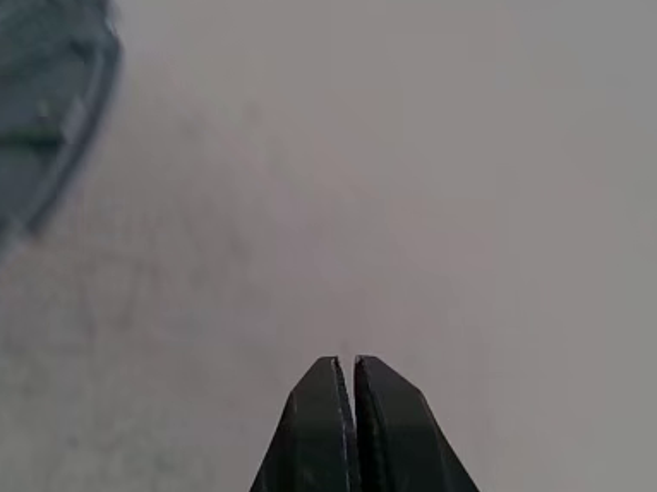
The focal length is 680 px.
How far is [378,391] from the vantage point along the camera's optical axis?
85mm

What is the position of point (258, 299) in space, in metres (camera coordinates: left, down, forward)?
(0.015, 0.012, 0.146)

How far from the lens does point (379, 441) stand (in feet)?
0.251

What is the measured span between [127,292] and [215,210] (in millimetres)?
27

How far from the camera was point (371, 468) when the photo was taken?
75 millimetres

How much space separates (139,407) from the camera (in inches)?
5.21

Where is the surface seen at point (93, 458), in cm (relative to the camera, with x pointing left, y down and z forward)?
(4.6, 4.2, 12.8)

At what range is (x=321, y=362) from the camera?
95 mm

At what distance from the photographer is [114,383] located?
133 millimetres

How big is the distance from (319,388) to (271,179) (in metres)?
0.084

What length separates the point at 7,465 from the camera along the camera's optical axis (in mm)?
125

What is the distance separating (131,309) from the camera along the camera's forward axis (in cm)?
13.8

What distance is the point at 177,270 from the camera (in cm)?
14.4

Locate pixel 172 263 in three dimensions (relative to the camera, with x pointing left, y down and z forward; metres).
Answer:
(0.034, 0.004, 0.144)
